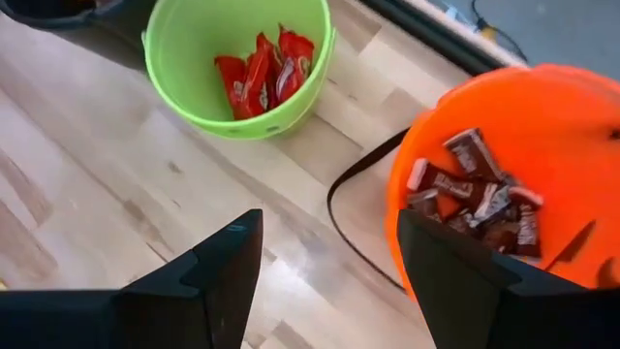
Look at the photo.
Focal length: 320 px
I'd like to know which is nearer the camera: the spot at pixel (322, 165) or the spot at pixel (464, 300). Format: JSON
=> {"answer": "spot at pixel (464, 300)"}
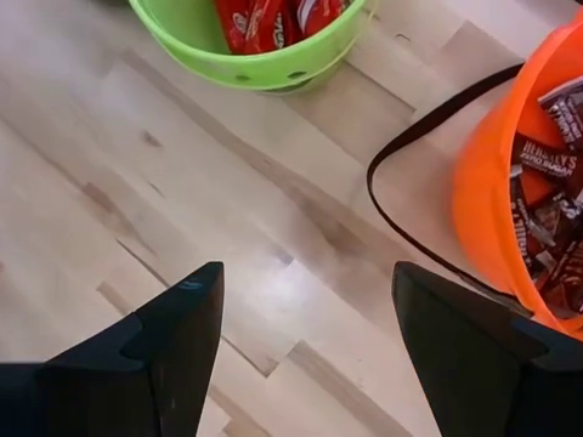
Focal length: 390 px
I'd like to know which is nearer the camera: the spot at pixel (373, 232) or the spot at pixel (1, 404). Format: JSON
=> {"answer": "spot at pixel (1, 404)"}
